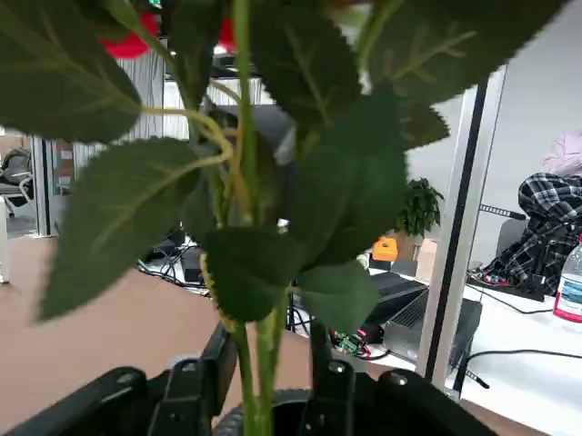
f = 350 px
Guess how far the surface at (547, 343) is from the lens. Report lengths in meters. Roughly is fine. 0.71 m.
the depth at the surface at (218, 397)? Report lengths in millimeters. 118 mm.
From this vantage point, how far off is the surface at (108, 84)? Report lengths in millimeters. 87 mm.
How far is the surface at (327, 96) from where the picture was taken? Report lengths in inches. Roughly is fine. 4 in.
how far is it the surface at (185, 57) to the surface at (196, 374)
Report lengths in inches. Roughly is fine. 4 in.
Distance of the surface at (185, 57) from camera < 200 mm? Yes.
